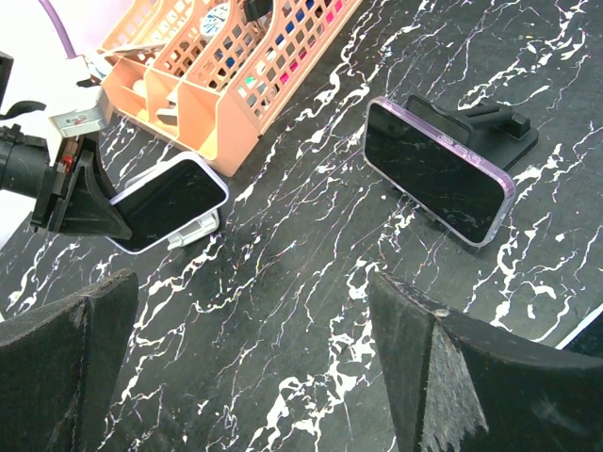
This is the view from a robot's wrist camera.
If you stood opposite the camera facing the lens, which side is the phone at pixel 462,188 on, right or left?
Left
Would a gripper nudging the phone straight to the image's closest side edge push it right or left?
Right
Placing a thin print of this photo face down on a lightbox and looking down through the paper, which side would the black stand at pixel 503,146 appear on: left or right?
Left
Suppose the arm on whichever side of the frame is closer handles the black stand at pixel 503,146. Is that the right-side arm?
Yes
